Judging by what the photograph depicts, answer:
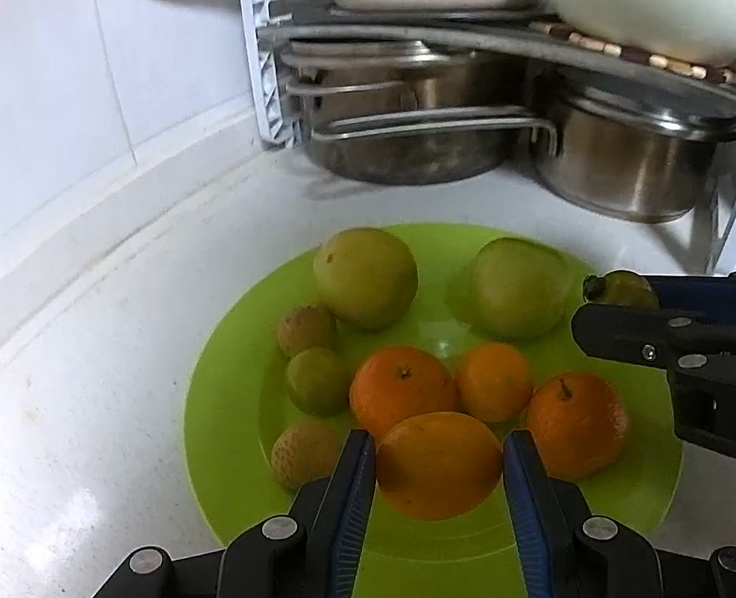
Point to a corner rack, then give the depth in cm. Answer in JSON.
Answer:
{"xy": [519, 45], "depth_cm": 22.5}

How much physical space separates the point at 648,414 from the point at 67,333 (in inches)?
13.60

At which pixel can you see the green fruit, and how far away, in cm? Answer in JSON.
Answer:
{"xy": [620, 290], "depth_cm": 14.3}

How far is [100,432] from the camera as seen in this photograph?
0.21 m

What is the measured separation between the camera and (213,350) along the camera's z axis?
21.2 centimetres

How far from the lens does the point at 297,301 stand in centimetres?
24.0

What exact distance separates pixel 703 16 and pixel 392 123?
0.648 feet

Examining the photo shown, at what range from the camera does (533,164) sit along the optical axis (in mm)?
369

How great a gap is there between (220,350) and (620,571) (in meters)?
0.19

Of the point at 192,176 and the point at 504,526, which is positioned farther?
the point at 192,176

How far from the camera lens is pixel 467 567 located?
0.13 meters

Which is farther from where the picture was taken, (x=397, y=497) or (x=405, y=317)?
(x=405, y=317)

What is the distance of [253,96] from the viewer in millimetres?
381

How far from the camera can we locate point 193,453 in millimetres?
171

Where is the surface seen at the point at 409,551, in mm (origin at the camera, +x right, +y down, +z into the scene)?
(12, 89, 145)

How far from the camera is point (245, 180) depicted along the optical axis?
15.40 inches

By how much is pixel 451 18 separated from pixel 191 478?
298 millimetres

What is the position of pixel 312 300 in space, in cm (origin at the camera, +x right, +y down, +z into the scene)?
(-2.9, 0.1, 24.1)

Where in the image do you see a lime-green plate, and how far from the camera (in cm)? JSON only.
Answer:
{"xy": [445, 596], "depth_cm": 12.5}

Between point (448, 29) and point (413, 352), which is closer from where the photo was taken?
point (413, 352)
